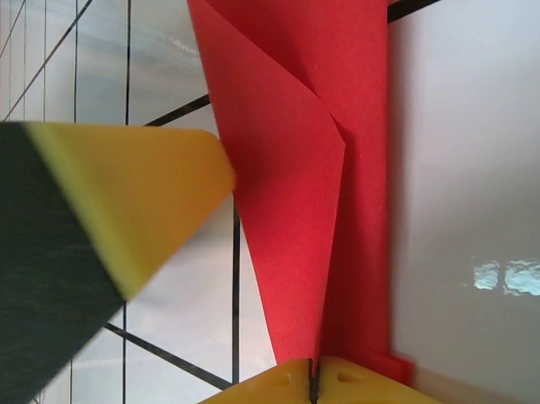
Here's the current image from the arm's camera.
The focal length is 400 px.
If the gripper moves 10cm in the direction it points, is it still short of the red paper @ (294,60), or not? Answer yes or no.
no
Is the robot's tool lined up with the red paper, allowing 4cm of error? Answer yes or no.
no
